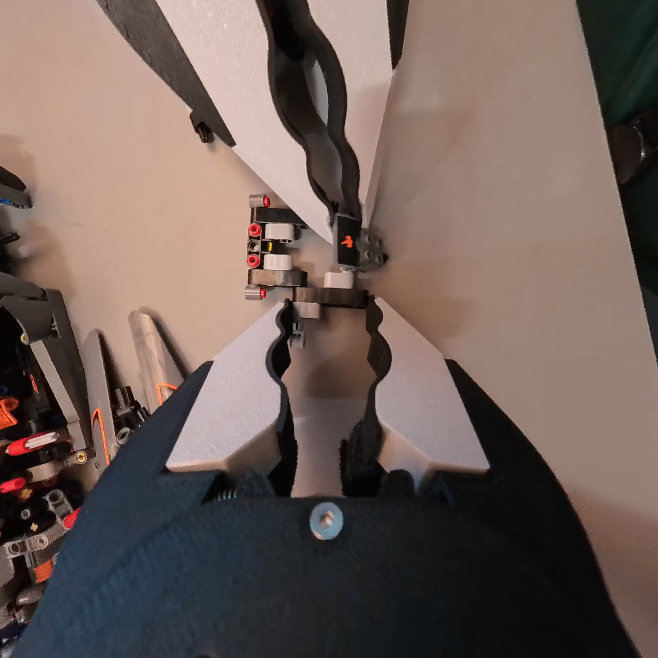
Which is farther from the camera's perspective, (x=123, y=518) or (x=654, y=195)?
(x=654, y=195)

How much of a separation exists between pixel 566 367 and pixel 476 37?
0.182 metres

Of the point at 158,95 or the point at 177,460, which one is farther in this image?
the point at 158,95

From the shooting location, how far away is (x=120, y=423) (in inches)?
6.10

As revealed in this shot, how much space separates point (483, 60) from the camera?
147 mm

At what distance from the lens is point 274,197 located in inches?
6.12

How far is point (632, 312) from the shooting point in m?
0.143

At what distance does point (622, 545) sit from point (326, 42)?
26.2 cm

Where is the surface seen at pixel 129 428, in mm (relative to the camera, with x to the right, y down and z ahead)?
(-109, 55, 151)

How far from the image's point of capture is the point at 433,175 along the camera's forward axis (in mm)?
150

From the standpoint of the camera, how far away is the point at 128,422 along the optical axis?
155 mm

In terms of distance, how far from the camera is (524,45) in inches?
5.72

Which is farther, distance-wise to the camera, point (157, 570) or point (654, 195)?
point (654, 195)

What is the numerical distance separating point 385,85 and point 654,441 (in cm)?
21.2

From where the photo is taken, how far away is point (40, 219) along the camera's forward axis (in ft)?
0.549

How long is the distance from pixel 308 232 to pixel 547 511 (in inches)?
5.75

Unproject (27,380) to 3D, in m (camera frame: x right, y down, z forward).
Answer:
(-0.173, 0.030, 0.159)

